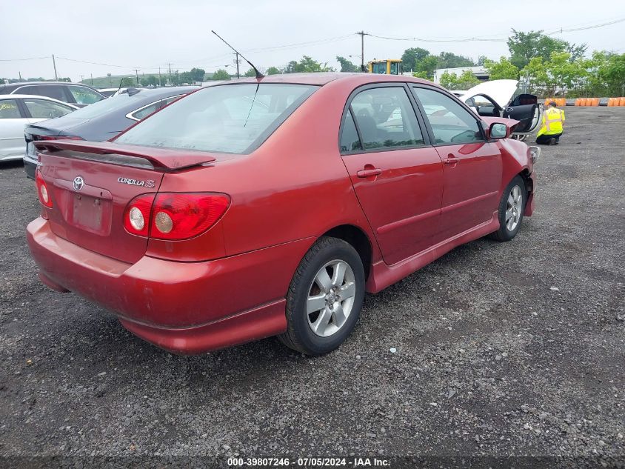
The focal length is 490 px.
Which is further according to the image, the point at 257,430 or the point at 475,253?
the point at 475,253

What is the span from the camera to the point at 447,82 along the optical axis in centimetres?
4960

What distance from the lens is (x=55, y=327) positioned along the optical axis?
3.31 metres

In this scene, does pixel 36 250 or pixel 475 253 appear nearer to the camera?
pixel 36 250

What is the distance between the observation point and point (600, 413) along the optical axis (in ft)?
7.97

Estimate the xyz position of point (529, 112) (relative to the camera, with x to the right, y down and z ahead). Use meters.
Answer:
(5.54, -3.11, 12.60)

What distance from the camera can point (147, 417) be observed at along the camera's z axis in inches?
96.0

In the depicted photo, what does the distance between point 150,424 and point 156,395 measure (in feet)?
0.75

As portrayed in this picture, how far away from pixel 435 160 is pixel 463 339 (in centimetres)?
129

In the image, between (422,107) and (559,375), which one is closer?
(559,375)

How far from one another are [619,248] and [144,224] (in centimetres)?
456

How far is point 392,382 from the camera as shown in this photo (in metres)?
2.71

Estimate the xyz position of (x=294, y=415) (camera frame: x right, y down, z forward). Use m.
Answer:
(-0.09, 0.90, 2.46)

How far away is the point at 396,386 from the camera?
2674mm

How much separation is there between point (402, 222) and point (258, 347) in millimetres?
1258

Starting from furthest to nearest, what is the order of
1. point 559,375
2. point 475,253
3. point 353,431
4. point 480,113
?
1. point 480,113
2. point 475,253
3. point 559,375
4. point 353,431

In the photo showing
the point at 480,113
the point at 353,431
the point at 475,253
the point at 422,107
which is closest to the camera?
the point at 353,431

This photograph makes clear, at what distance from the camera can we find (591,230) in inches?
215

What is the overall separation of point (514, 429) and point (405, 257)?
143 cm

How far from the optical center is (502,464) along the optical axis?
212 cm

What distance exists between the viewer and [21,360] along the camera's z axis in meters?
2.93

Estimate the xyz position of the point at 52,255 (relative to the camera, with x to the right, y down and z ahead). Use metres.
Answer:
(-1.45, 0.12, 2.75)

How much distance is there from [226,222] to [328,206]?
68 centimetres
